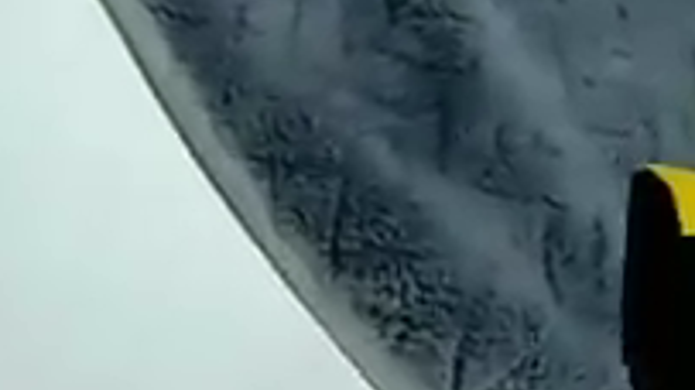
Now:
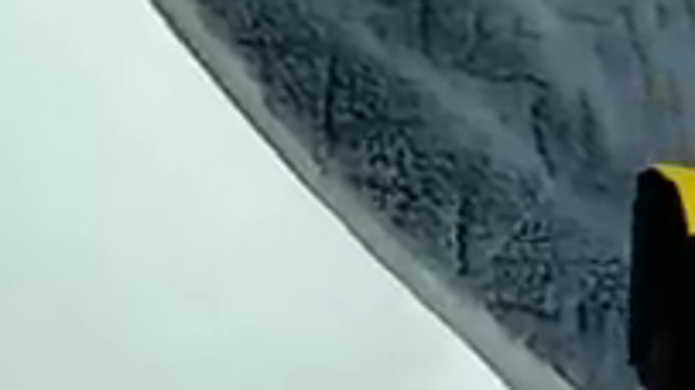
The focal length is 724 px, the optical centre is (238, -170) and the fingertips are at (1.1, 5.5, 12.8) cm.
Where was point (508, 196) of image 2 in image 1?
[509, 333]
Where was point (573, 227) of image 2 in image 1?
[571, 362]
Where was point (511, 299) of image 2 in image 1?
out of view
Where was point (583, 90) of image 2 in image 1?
[599, 212]
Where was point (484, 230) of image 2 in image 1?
[481, 365]
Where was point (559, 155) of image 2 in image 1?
[567, 282]
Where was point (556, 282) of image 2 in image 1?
out of view
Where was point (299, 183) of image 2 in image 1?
[298, 303]
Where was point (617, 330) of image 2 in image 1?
out of view
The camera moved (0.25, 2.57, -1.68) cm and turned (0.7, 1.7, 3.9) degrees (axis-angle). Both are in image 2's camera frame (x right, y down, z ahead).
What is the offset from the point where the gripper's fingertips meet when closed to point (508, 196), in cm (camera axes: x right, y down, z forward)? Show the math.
In image 1: (509, 333)
Lens distortion: too large to triangulate
Depth ≈ 15.3 cm
Right of the camera ≈ 6.6 cm
Down from the camera ≈ 9.0 cm
Offset = (right, down, depth) − fingertips = (6.6, 9.0, 15.3) − (1.1, 5.5, 12.8) = (5.5, 3.5, 2.5) cm
Between the fingers? no
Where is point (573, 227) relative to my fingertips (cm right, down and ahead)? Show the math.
In image 1: (571, 362)
Lens distortion: too large to triangulate
Depth ≈ 14.8 cm
Right of the camera ≈ 8.4 cm
Down from the camera ≈ 10.0 cm
Offset = (right, down, depth) − fingertips = (8.4, 10.0, 14.8) − (1.1, 5.5, 12.8) = (7.3, 4.5, 2.0) cm
Between the fingers? no
